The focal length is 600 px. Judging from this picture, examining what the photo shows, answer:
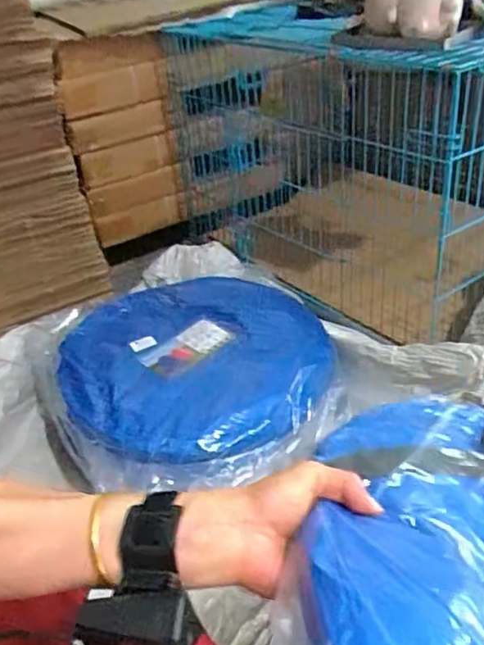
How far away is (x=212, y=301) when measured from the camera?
1339 mm

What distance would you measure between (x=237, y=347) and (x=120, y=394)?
24.9 cm

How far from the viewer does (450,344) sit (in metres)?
1.075

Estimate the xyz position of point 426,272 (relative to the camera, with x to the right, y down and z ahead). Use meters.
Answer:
(0.477, -0.129, 1.556)

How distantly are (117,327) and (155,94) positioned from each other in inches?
25.58

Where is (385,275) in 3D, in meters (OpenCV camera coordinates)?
(0.359, -0.117, 1.507)

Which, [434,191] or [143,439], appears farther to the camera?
[434,191]

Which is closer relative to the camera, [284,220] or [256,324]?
[256,324]

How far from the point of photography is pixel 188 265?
1.525 m

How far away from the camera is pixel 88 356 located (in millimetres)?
1174

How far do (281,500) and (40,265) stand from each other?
102.8 centimetres

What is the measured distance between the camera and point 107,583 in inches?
14.75

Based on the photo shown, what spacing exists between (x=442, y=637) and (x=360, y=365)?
0.883m

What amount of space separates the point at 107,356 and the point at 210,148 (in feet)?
2.493

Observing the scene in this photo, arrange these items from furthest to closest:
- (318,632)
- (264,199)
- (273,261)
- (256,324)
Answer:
(264,199)
(273,261)
(256,324)
(318,632)

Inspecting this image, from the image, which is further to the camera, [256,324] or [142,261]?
[142,261]

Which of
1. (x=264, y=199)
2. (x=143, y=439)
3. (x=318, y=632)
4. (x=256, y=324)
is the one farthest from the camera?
(x=264, y=199)

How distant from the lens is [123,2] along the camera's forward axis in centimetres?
161.1

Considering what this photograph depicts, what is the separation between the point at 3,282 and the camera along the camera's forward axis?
4.139 ft

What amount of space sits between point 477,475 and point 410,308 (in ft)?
3.450

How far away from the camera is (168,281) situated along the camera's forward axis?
4.815ft

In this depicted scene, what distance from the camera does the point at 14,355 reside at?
1297 millimetres

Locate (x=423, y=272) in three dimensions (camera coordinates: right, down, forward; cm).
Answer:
(47.1, -12.9, 155.7)
